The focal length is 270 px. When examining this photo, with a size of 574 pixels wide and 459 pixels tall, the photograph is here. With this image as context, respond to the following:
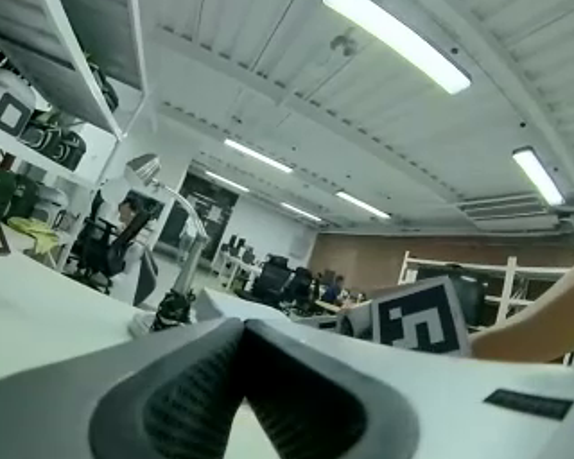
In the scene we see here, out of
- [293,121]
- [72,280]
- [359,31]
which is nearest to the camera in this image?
[72,280]

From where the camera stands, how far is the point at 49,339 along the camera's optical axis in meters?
0.31

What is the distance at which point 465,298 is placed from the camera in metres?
3.81

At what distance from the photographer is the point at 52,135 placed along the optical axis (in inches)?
38.90

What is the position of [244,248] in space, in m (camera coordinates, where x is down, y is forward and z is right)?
(0.327, 4.539, -0.702)

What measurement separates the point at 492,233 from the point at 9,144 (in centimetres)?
554.5

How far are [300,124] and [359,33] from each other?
174.7cm

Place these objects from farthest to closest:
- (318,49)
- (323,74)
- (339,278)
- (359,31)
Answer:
(339,278) > (323,74) > (318,49) > (359,31)

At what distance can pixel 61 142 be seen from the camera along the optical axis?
1.21 metres

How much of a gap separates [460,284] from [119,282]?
4.79 meters

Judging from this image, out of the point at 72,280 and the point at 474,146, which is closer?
the point at 72,280

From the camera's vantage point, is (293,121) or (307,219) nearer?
(293,121)

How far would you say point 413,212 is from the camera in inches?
186.10

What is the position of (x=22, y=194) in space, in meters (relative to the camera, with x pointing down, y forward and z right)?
(-0.124, 0.987, -1.337)

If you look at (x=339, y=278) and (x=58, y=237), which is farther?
(x=339, y=278)

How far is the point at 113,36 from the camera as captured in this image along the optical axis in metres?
1.10

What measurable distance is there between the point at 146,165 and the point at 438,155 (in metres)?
3.62

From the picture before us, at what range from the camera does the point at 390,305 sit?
20.1 cm

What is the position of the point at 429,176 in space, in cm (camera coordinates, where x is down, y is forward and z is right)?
(-71.6, 376.5, 210.9)

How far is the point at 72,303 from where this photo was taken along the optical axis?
46.3cm

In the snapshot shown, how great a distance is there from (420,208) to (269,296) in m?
3.00

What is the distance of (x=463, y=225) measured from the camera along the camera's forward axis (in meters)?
4.46

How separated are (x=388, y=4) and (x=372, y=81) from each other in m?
0.88
